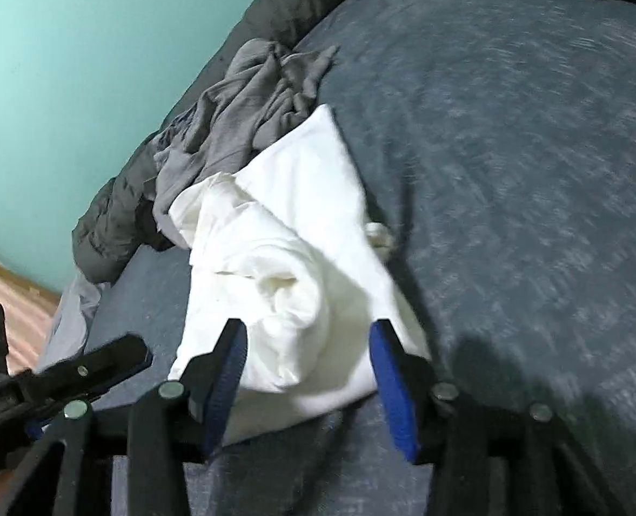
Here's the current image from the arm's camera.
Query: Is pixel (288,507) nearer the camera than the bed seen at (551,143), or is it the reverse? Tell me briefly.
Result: That's the bed seen at (551,143).
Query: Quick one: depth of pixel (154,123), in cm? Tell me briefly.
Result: It's roughly 108.3 cm from the lens.
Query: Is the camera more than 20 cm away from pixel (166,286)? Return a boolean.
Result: true
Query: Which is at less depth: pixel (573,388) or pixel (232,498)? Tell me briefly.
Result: It's pixel (573,388).
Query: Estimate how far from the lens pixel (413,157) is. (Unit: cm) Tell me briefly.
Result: Maybe 22.5 cm.
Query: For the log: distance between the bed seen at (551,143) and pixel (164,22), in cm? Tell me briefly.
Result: 121.3 cm
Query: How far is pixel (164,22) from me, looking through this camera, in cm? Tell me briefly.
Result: I'd say 83.6 cm.
